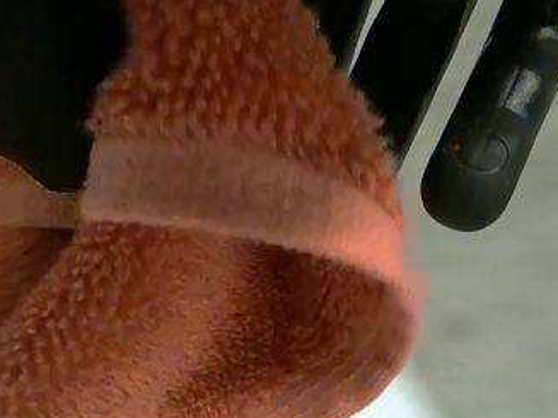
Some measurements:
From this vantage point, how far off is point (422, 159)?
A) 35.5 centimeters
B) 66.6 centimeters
B
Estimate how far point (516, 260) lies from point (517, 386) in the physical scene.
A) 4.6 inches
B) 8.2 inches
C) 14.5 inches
A
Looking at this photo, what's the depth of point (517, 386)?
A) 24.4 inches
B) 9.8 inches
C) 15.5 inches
A
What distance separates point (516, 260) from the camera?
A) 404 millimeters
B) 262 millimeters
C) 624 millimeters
C
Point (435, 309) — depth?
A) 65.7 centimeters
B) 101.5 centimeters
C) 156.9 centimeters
A
